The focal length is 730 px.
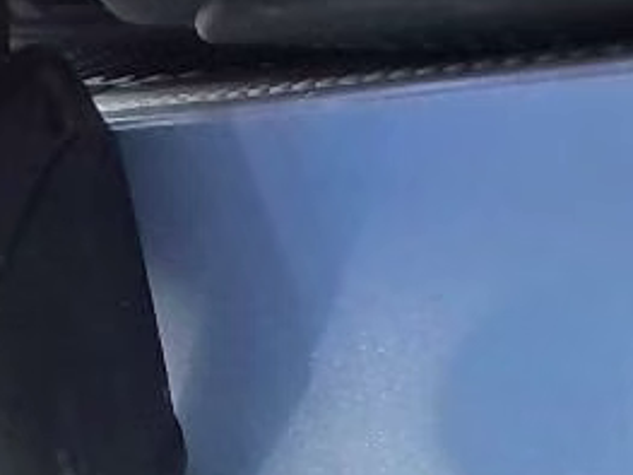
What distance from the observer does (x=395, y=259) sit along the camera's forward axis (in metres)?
0.062

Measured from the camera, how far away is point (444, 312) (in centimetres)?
6.3

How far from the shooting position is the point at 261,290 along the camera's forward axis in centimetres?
6.9

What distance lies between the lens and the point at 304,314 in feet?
0.225

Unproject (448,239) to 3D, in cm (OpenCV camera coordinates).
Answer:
(1.0, 0.0, 5.9)

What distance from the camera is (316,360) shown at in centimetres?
7.1

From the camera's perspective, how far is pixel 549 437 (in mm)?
64

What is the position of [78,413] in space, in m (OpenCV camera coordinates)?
(-0.017, 0.013, 0.051)

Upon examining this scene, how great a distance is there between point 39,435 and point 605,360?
0.139 feet

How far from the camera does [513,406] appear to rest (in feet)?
0.209

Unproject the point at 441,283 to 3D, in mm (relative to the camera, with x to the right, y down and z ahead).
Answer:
(10, 4, 61)

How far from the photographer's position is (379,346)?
2.62 inches

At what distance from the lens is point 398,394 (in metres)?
0.068
